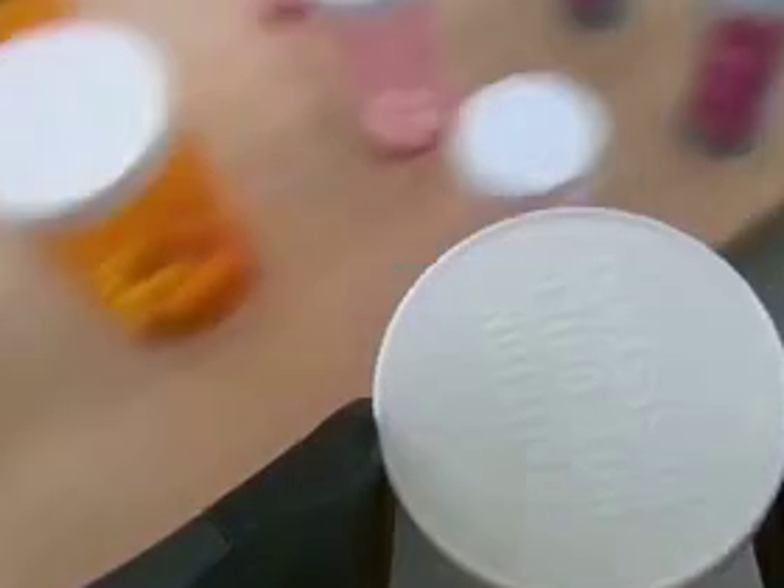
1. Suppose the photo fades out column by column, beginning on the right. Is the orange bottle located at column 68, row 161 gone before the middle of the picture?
No.
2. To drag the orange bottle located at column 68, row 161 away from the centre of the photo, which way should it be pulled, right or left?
Left.
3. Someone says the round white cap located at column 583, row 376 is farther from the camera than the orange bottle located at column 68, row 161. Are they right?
No.
